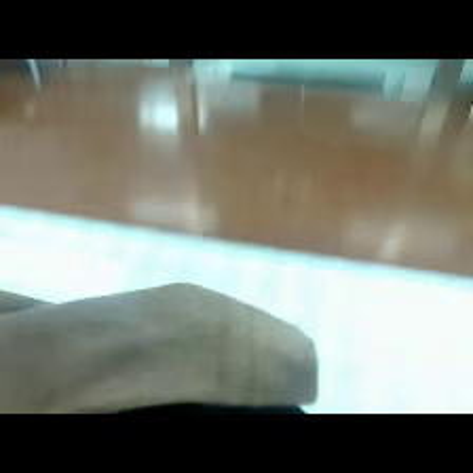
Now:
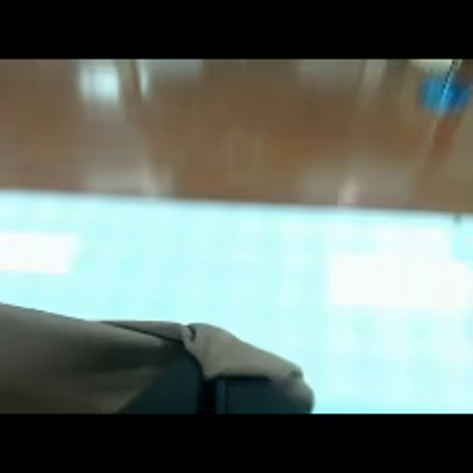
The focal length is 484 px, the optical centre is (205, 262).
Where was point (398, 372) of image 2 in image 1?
out of view
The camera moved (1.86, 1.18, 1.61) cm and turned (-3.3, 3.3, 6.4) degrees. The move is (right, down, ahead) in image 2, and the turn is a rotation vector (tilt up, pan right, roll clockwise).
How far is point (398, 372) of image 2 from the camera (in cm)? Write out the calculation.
Match in image 1: out of view, so can't triangulate
Depth ≈ 59.8 cm
